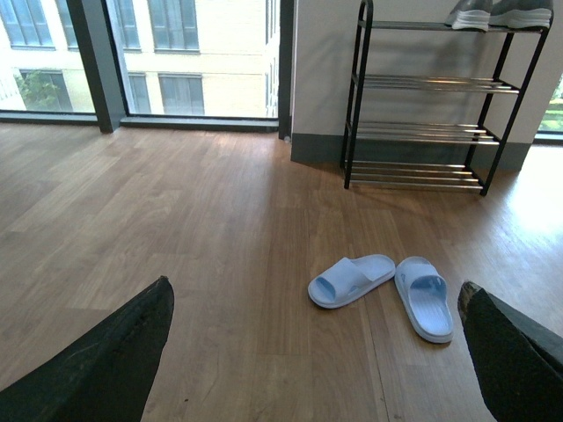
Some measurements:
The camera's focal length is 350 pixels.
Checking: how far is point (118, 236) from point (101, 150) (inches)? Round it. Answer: About 28 in.
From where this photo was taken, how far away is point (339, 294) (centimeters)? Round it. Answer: Point (339, 294) sits about 76 cm away.
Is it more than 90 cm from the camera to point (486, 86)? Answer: Yep
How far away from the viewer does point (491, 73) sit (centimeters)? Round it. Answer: The camera is 124 cm from point (491, 73).
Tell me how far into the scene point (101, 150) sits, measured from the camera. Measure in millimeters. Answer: Around 1508 mm.
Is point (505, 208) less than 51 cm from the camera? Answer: Nope
